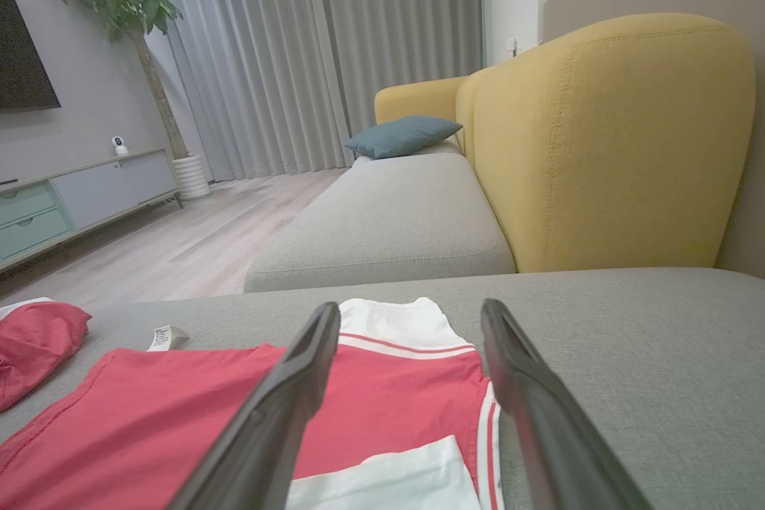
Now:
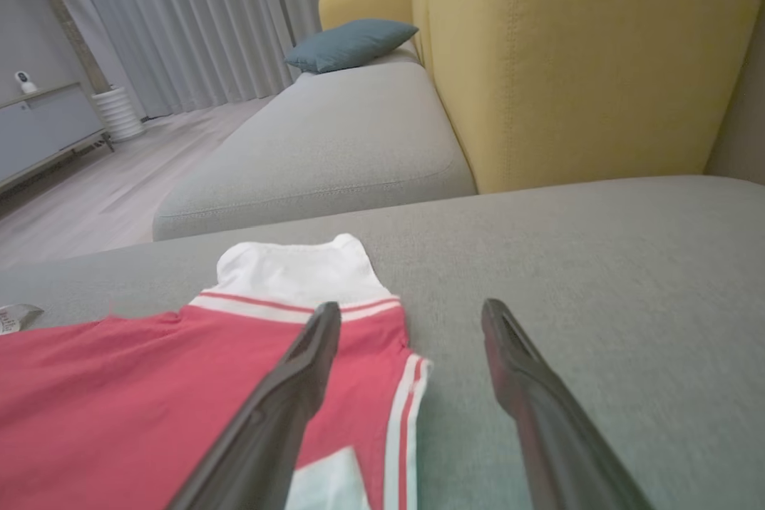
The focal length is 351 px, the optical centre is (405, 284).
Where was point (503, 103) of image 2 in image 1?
[543, 204]
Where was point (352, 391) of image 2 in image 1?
[449, 403]
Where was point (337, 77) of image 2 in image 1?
[393, 163]
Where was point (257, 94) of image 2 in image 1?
[312, 168]
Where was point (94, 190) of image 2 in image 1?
[164, 241]
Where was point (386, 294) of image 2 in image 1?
[463, 342]
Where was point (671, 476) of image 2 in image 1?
[669, 470]
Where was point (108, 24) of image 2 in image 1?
[193, 103]
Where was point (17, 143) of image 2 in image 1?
[105, 195]
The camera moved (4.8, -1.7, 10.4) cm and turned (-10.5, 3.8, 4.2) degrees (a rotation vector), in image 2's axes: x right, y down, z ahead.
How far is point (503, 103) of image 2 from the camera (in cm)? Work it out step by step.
In image 1: (543, 204)
Lens distortion: small
With the camera's turn undone = (543, 204) rotated by (10.5, -3.8, -4.2) degrees = (516, 126)
Shift in y = 126 - 103 = 23 px
Pixels from centre = 126 - 284 = -158 px
Depth = (focal length * move down - pixels from centre * move ahead) / shift = (351 * (-1.7) - (-158) * 10.4) / 23 = (-596.7 - (-1643.2)) / 23 = 1046.5 / 23 = 45.5 cm
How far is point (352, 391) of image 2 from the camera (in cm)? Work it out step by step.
In image 1: (449, 403)
Lens distortion: small
With the camera's turn undone = (449, 403) rotated by (10.5, -3.8, -4.2) degrees = (430, 332)
Shift in x = 430 - 352 = 78 px
Pixels from centre = 430 - 405 = 25 px
Depth = (focal length * move right - pixels from centre * move ahead) / shift = (351 * 4.8 - 25 * 10.4) / 78 = (1684.8 - 260) / 78 = 1424.8 / 78 = 18.3 cm
